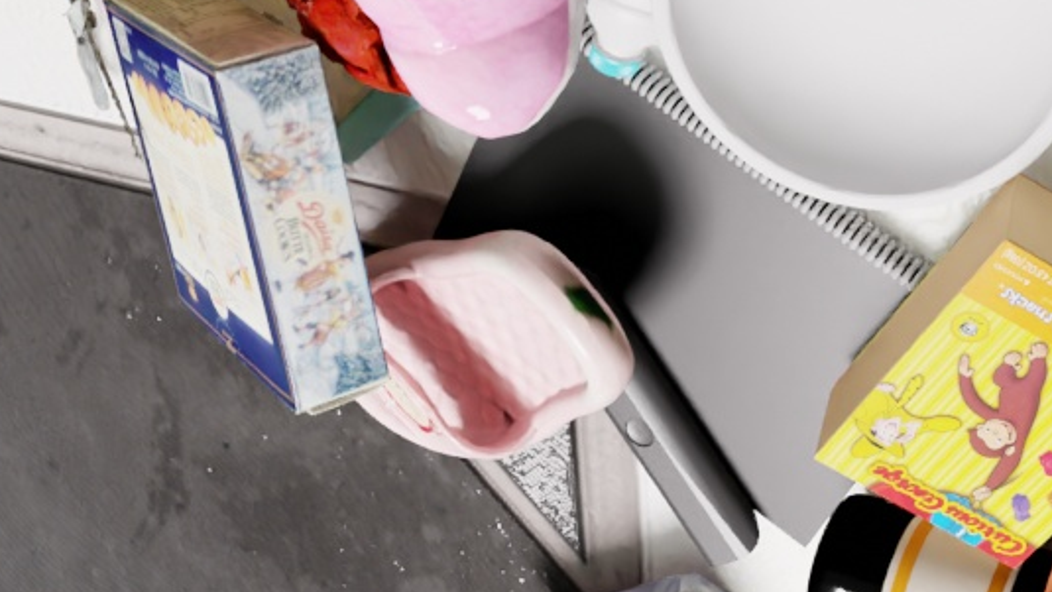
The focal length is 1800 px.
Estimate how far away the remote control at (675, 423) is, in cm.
75.3
